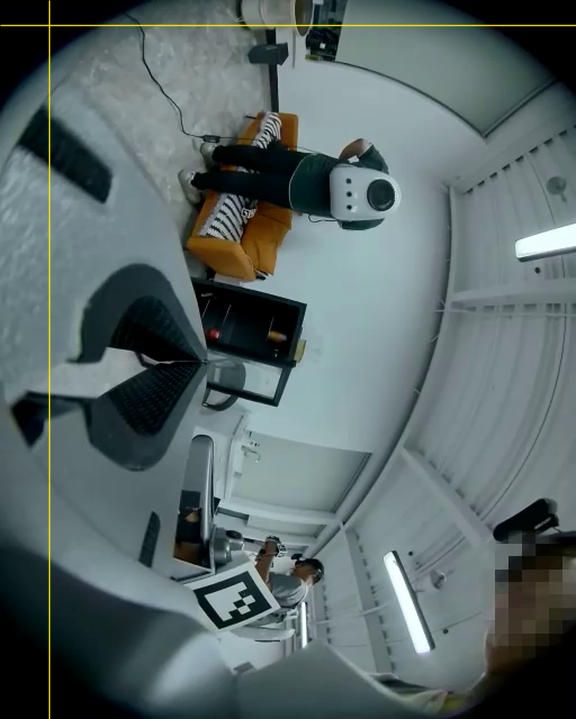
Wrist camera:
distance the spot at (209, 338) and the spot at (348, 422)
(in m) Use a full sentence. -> Between the spot at (209, 338) and the spot at (348, 422), the distance is 1.71 meters.
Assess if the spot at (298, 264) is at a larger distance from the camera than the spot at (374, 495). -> No
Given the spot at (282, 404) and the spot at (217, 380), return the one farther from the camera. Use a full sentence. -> Between the spot at (282, 404) and the spot at (217, 380), the greater distance from the camera belongs to the spot at (282, 404).
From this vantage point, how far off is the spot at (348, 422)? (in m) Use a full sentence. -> In this image, the depth of the spot at (348, 422) is roughly 1.88 meters.
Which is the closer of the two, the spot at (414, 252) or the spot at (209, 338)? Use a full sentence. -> Of the two, the spot at (414, 252) and the spot at (209, 338), the one nearest the camera is the spot at (209, 338).
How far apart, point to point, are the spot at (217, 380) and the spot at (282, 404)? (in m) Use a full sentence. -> The spot at (217, 380) and the spot at (282, 404) sit about 0.95 meters from each other.
